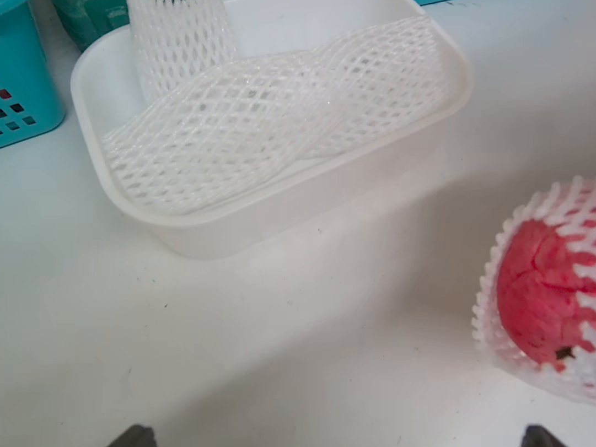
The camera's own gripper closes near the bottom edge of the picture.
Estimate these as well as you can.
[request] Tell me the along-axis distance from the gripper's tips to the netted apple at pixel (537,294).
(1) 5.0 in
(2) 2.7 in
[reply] (2)
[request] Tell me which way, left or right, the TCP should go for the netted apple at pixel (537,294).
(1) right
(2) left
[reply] (1)
